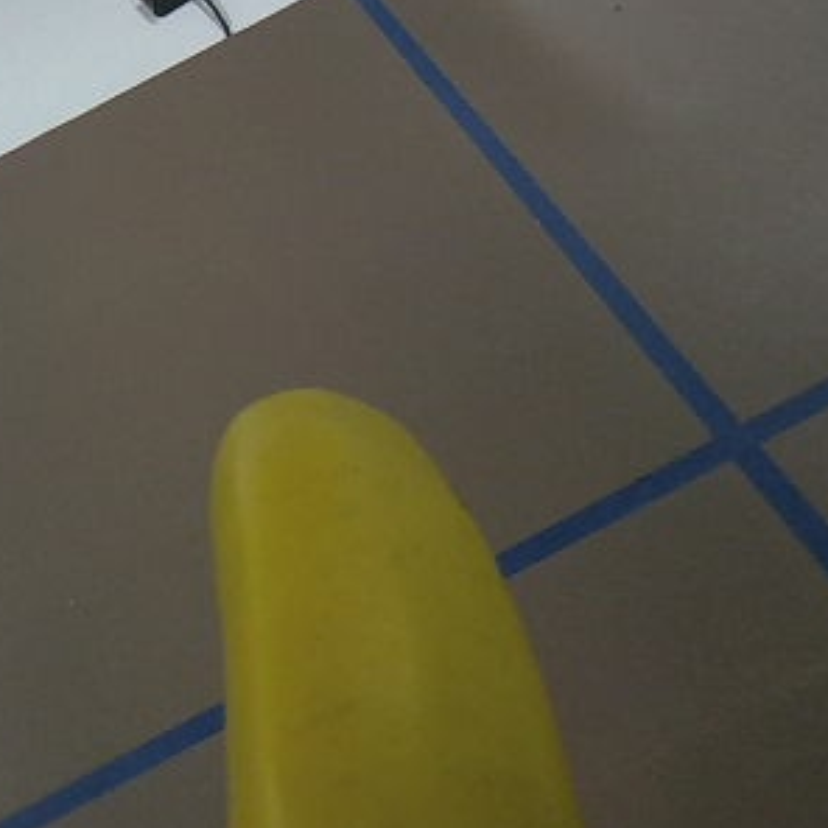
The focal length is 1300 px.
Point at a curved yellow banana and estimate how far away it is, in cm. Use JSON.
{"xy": [407, 821], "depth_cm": 12.8}
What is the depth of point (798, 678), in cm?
36.6
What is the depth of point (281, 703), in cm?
14.3
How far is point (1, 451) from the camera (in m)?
0.60
